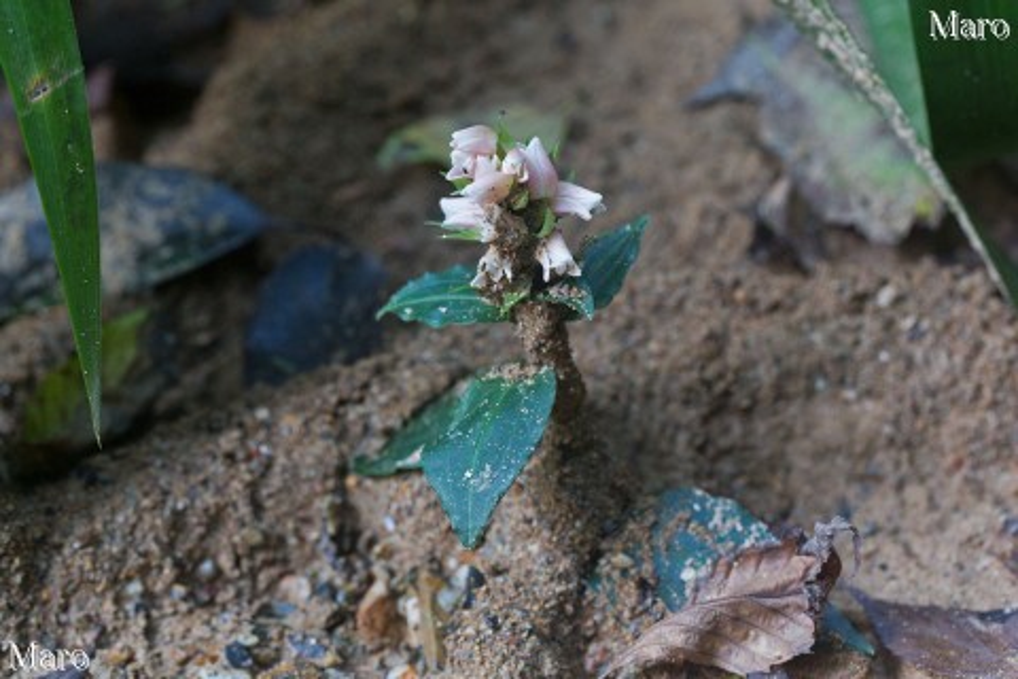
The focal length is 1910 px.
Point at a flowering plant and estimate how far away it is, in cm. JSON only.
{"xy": [516, 296], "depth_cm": 32.0}
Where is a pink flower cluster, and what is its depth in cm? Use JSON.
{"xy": [501, 187], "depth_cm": 30.7}
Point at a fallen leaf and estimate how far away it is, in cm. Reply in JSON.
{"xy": [826, 136], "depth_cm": 44.0}
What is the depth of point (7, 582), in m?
0.347
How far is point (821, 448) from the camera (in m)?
0.382
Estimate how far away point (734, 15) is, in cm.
49.8
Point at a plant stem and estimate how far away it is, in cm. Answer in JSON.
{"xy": [552, 355], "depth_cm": 33.3}
